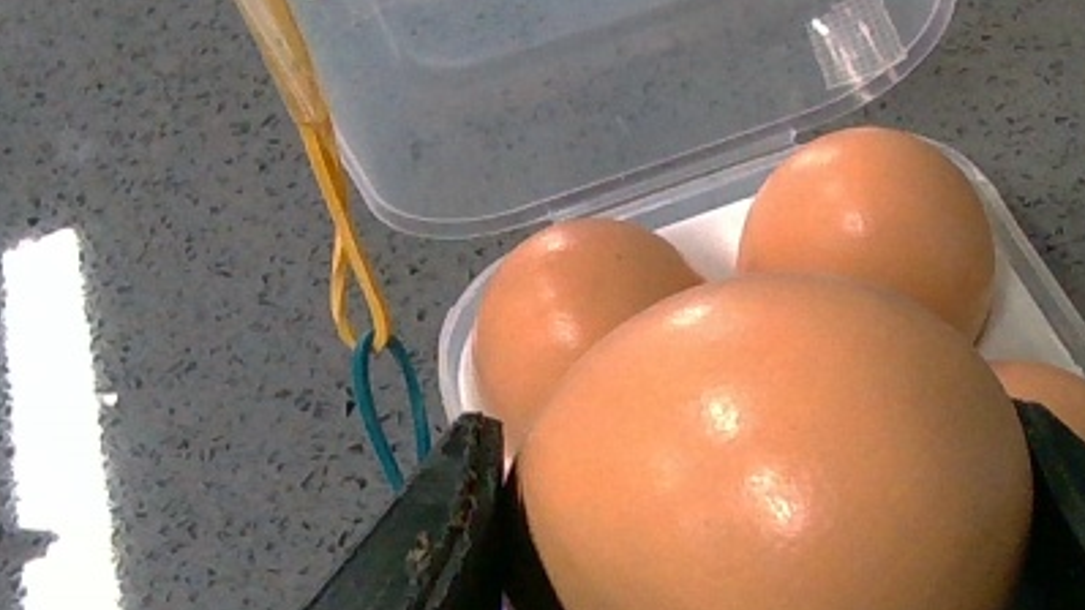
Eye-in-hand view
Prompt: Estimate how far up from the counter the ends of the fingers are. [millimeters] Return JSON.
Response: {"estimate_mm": 101}

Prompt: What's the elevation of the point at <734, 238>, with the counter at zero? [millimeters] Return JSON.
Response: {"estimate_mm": 39}

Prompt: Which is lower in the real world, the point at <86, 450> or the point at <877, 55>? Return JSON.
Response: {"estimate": "point at <86, 450>"}

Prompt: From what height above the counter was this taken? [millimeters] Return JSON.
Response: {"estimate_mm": 195}

